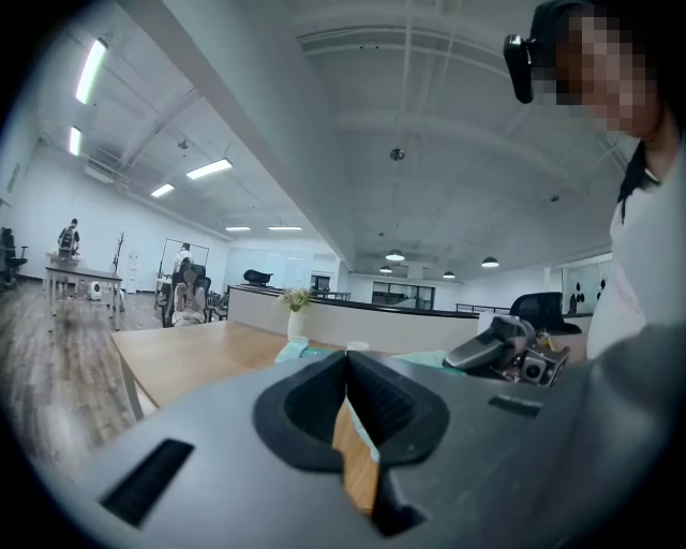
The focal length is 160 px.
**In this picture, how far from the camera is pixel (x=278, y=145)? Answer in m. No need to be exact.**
1.19 m

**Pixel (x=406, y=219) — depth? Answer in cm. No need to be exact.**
449 cm

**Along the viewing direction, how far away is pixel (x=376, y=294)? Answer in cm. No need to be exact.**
614 cm

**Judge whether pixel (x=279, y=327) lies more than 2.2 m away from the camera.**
nope

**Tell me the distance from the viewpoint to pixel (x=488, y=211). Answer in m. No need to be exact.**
3.28 m

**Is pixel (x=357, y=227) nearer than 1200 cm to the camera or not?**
yep

